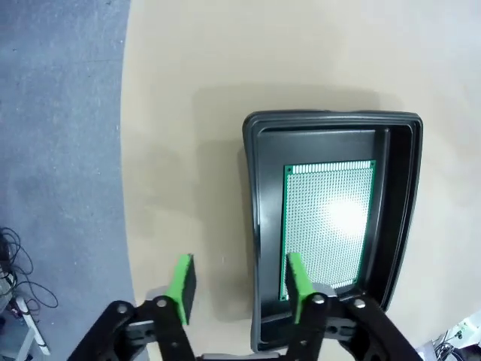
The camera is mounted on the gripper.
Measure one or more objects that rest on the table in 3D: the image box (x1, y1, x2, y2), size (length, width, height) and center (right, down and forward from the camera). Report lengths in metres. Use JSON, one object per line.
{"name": "black plastic tray", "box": [243, 111, 422, 352], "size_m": [0.185, 0.139, 0.032], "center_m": [0.070, 0.041, 0.192]}

